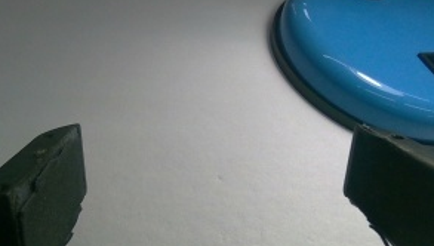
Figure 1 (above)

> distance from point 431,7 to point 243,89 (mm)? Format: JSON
{"answer_mm": 140}
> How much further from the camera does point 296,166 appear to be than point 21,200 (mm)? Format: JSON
{"answer_mm": 97}
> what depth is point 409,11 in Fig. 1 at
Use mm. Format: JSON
{"answer_mm": 215}
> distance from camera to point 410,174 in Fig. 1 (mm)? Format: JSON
{"answer_mm": 78}
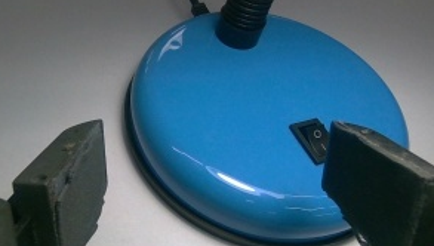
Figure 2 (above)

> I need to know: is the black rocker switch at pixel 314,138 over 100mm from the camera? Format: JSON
{"answer": true}
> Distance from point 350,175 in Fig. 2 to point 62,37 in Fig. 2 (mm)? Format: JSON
{"answer_mm": 178}
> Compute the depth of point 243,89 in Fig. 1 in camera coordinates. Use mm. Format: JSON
{"answer_mm": 179}
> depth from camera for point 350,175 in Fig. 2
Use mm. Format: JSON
{"answer_mm": 87}
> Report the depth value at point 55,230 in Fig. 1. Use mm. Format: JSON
{"answer_mm": 69}
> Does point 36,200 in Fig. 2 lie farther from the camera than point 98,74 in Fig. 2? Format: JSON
{"answer": false}
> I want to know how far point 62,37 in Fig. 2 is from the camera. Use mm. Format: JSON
{"answer_mm": 190}
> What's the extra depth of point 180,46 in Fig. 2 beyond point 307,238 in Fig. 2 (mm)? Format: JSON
{"answer_mm": 37}
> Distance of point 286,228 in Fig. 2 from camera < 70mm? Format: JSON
{"answer": false}
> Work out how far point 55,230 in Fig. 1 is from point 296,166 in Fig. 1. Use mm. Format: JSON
{"answer_mm": 113}
